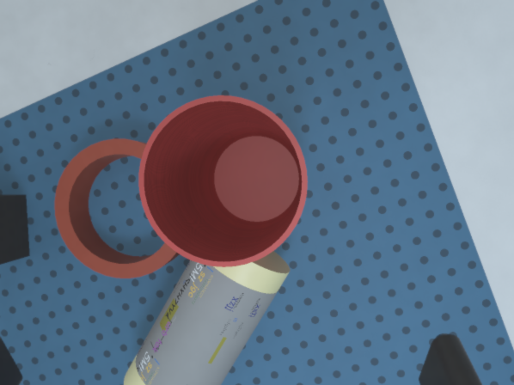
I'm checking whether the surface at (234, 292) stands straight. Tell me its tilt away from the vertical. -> 78°
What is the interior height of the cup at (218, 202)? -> 111 millimeters
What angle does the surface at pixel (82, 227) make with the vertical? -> 0°
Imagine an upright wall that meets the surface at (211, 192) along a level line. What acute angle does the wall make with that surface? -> 5°
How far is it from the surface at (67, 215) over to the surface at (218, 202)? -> 105 millimeters
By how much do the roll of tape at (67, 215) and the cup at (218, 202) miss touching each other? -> 10 millimeters
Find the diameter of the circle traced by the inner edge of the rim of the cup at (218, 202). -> 69 millimeters
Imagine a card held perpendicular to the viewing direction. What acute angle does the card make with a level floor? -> 8°
